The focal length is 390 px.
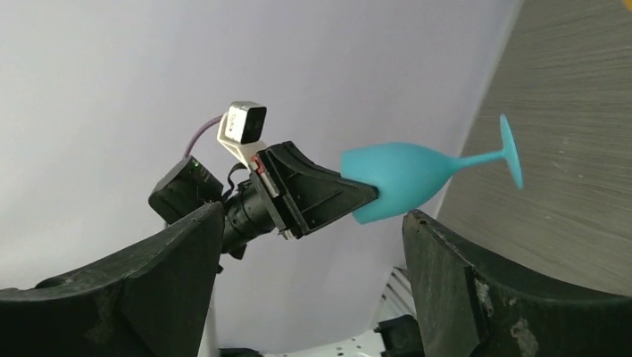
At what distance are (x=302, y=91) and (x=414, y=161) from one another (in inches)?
18.14

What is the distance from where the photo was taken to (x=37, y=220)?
73.6 cm

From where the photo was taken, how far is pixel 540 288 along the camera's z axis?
72mm

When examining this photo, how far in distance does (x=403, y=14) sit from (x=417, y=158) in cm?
54.5

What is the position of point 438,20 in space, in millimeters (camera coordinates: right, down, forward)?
(270, -346, 835)

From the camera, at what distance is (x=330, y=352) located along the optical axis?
591 millimetres

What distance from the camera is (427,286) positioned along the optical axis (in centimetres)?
11.5

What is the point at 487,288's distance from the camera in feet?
0.247

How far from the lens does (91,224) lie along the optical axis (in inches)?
29.85

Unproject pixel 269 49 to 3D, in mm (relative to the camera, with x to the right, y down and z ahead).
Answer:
(-94, -258, 767)

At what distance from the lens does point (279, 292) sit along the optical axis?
877mm

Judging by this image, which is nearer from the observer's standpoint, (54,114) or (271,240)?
(54,114)

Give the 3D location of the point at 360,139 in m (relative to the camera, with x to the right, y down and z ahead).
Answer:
(0.097, -0.086, 0.847)

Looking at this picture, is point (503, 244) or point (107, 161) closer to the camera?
point (503, 244)

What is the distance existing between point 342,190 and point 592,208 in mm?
353

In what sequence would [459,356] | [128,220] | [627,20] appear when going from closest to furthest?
1. [459,356]
2. [627,20]
3. [128,220]

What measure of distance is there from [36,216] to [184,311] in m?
0.799

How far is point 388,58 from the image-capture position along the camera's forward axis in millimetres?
826

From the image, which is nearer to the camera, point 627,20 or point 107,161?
point 627,20

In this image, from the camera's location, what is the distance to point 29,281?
2.476ft

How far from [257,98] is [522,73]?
0.510 meters

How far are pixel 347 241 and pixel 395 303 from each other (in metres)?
0.174

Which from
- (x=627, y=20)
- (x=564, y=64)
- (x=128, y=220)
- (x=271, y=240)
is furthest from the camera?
(x=271, y=240)
